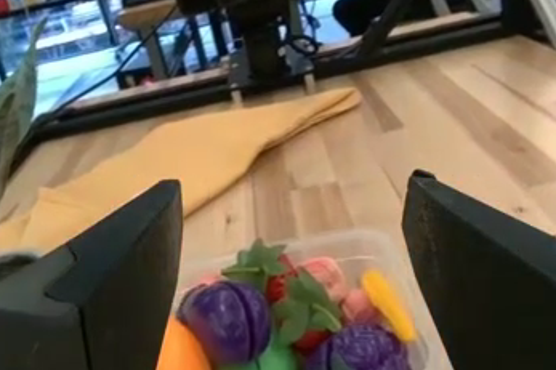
What's the minimum gripper opening that fits around the fruit at 223,309?
1.4 inches
